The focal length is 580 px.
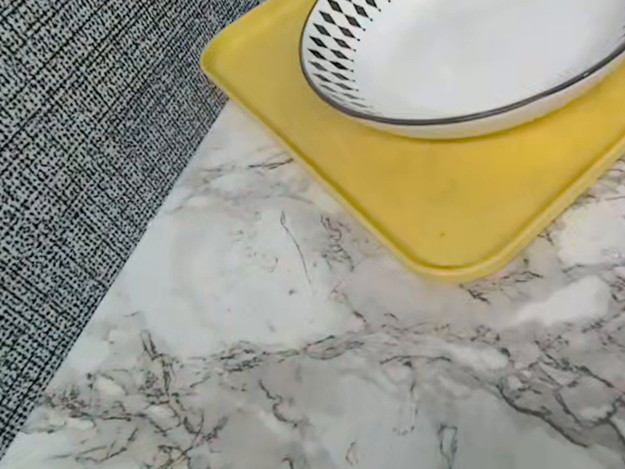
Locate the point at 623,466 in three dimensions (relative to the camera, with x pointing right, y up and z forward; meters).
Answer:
(0.100, -0.070, 0.172)

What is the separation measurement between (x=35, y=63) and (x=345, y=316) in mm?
258

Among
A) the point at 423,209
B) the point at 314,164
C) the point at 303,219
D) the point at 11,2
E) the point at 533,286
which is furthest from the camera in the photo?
the point at 11,2

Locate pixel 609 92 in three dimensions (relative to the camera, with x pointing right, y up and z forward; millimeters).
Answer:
(147, 66, 262)

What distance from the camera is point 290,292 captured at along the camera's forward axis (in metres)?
0.273

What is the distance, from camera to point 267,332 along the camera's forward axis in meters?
0.266

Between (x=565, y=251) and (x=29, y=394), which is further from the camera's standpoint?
(x=29, y=394)

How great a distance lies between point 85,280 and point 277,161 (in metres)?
0.155

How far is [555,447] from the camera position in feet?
0.608

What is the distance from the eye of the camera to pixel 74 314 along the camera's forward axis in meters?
0.402

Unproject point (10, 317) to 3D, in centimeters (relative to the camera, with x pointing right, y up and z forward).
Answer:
(-16.7, -4.4, 37.5)

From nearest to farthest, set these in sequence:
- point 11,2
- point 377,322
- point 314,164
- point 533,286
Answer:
1. point 533,286
2. point 377,322
3. point 314,164
4. point 11,2

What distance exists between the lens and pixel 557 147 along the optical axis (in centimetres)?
25.6

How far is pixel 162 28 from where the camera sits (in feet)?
1.501

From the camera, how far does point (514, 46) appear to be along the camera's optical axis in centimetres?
30.8

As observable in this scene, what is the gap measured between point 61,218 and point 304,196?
0.173m

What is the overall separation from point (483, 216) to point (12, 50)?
0.963ft

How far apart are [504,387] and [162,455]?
0.140 m

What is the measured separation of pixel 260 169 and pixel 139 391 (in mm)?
126

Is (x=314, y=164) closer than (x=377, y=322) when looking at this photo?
No

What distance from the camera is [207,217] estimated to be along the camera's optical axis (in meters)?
0.330

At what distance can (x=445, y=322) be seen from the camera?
23.0 cm

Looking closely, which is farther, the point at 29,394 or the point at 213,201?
the point at 29,394
